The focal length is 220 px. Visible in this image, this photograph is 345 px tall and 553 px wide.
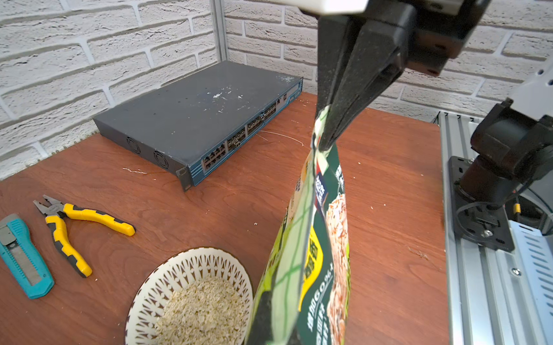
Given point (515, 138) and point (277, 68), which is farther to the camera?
point (277, 68)

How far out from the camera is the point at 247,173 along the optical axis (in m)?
0.418

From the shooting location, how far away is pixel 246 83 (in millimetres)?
609

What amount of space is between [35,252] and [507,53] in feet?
3.012

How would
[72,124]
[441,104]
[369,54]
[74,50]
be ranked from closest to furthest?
1. [369,54]
2. [74,50]
3. [72,124]
4. [441,104]

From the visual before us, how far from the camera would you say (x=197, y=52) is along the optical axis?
2.356 ft

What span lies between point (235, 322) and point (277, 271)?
0.202 meters

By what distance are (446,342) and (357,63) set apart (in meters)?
0.296

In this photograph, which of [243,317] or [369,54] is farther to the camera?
[243,317]

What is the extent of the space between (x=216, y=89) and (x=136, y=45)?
8.66 inches

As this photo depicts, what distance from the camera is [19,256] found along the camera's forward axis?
28.1 centimetres

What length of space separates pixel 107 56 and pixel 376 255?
671 mm

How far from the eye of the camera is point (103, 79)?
509 mm

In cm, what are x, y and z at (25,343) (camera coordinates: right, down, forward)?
(-26.5, 16.9, 22.6)

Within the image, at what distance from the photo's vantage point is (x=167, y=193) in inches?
14.86

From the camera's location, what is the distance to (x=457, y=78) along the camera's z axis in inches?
21.58

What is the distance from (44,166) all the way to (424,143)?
2.618ft

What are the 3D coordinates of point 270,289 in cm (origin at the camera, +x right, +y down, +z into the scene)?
(-0.2, 3.4, 6.8)

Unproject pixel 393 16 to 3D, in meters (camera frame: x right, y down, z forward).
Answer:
(0.065, -0.081, 0.122)

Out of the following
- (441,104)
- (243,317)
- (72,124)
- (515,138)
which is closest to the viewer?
(243,317)

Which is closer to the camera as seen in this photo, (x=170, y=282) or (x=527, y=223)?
(x=170, y=282)

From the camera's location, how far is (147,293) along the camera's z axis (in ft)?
0.734

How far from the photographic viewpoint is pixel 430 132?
0.542 metres
